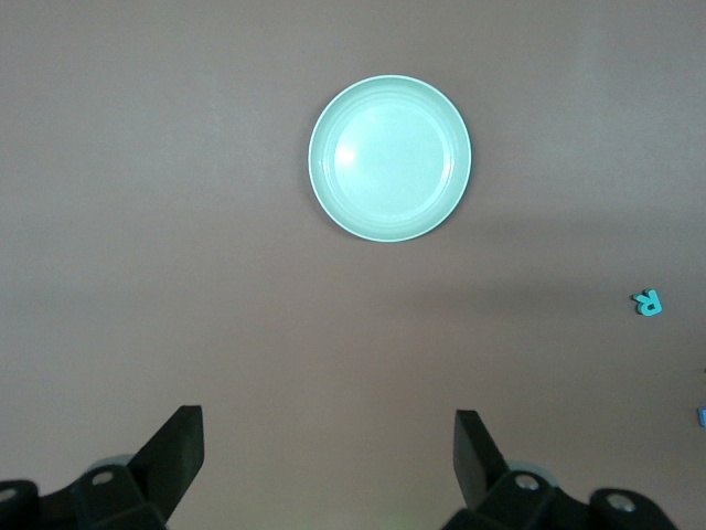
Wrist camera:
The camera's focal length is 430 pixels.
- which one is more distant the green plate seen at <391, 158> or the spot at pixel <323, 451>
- the spot at pixel <323, 451>
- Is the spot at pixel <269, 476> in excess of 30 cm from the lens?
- yes
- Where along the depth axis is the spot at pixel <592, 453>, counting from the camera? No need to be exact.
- 62 cm
